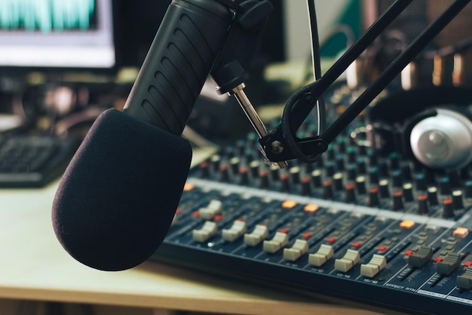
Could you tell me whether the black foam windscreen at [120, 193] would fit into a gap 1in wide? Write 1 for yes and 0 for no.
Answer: 0
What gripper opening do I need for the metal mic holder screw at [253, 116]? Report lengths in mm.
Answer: 7mm.
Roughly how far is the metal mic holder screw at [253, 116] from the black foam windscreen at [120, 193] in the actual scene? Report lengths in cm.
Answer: 11.0cm.
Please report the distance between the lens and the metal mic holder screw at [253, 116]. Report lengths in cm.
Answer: 78.8cm.
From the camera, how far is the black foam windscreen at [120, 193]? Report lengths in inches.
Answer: 29.6in.
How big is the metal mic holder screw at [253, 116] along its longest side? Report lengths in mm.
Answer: 65mm.
